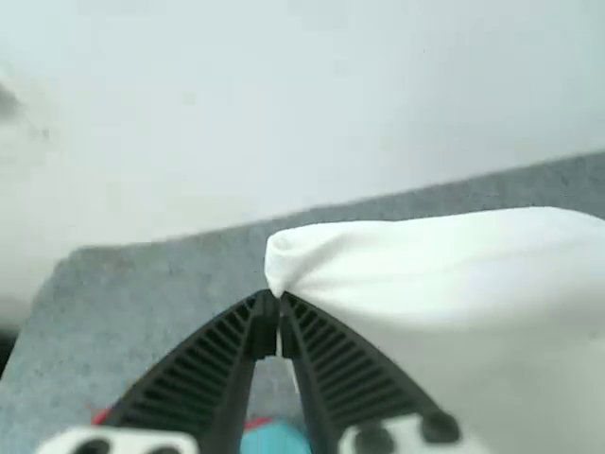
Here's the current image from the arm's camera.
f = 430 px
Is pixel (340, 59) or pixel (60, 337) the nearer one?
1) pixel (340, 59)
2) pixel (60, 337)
1

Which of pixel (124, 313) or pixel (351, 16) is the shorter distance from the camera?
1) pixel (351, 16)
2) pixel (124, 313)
1

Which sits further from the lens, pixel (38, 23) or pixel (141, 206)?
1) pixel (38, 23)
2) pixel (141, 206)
2

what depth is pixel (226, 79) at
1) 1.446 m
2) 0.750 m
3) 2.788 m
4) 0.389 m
4

